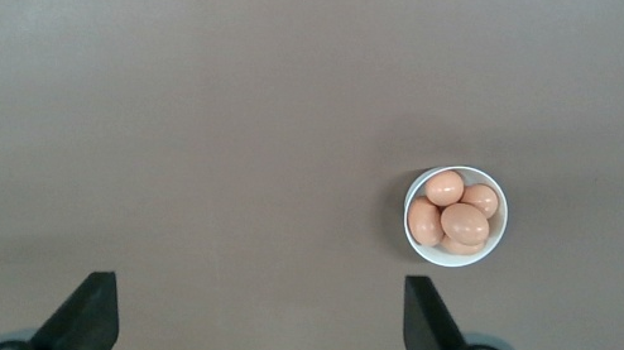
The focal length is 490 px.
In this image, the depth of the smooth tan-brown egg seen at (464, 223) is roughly 52.7 cm.
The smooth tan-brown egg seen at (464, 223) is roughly 4.9 cm across.
